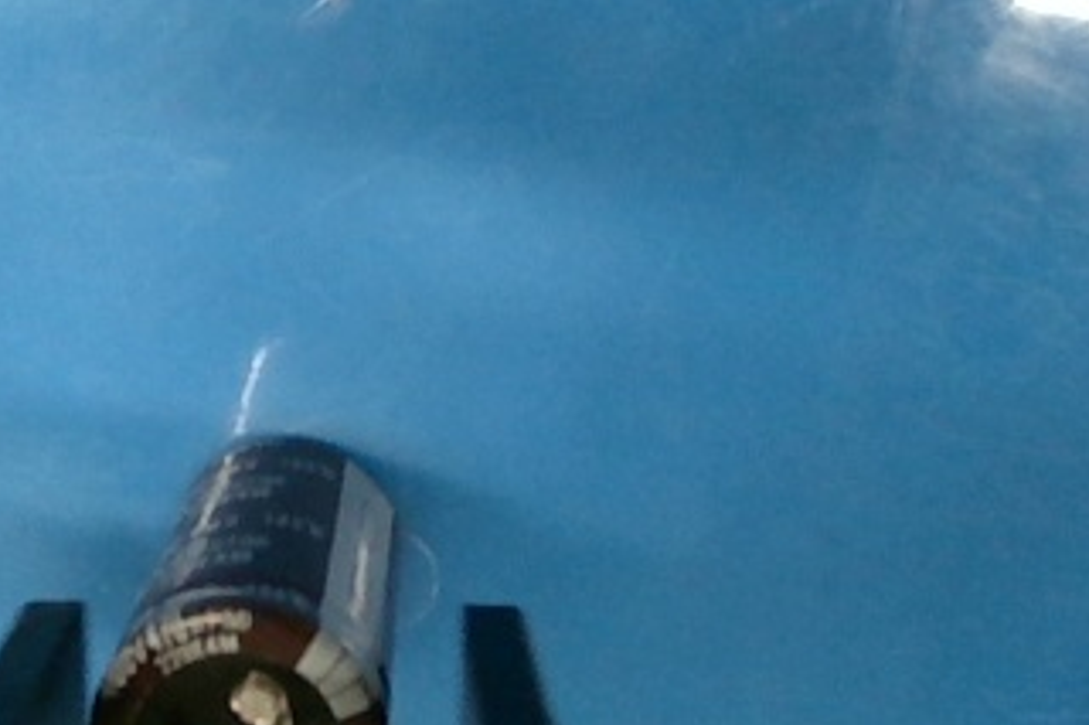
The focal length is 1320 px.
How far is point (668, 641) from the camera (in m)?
0.177
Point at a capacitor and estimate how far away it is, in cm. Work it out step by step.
Pixel: (239, 713)
Edges: (119, 647), (387, 655)
Apparent span = sqrt((387 - 119)^2 + (655 - 647)^2) = 268 px
Real span ≈ 2.7 cm
Depth = focal length * real span / apparent span = 1320 * 2.7 / 268 = 13.3 cm
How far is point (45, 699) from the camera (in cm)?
14.1
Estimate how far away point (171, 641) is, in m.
0.131
